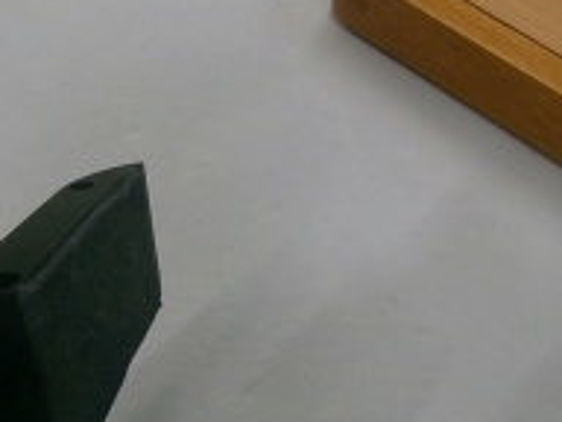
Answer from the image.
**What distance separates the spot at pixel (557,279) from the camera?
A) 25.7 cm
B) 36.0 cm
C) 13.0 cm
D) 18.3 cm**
C

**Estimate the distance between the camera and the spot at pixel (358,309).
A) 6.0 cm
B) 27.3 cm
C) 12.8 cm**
C

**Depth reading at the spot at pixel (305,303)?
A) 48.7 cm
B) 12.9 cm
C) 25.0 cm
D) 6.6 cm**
B

